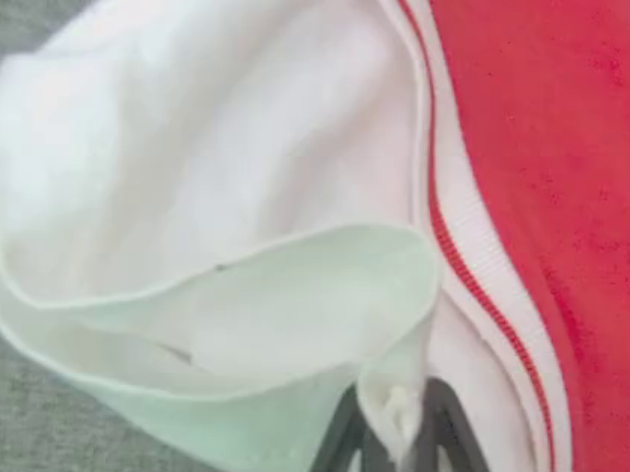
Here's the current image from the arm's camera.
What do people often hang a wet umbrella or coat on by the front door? A hook or coat stand
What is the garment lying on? A grey surface
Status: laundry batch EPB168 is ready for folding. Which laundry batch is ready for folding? EPB168
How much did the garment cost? Can't tell from the photo
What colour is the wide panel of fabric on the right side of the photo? The wide panel of fabric on the right is red.
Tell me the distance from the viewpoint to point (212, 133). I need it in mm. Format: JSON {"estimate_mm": 127}
